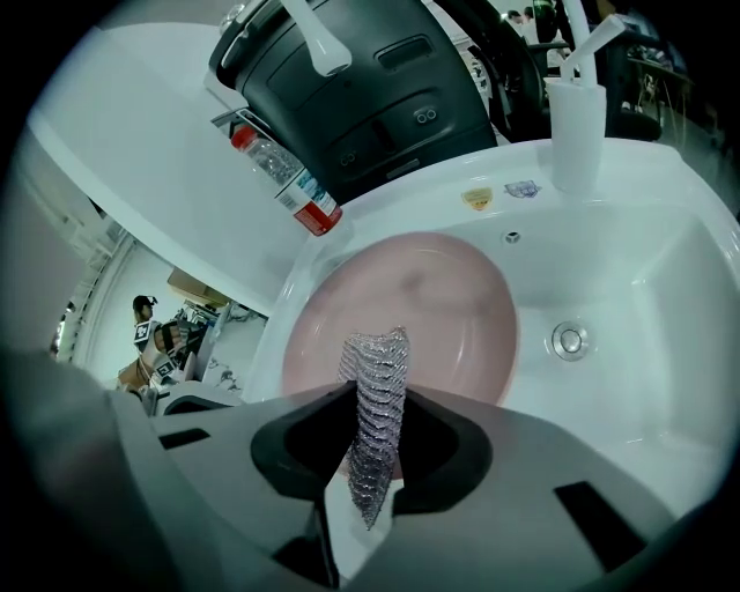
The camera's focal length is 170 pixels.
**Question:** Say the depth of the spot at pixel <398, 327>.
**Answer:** 18 centimetres

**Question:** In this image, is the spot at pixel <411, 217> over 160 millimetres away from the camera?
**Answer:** yes

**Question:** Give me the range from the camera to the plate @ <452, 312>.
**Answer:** 15 centimetres

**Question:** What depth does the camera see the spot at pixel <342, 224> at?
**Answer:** 27 centimetres

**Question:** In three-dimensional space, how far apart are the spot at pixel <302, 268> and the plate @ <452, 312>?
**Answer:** 27 centimetres

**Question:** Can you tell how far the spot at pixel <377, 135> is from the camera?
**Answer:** 35 centimetres

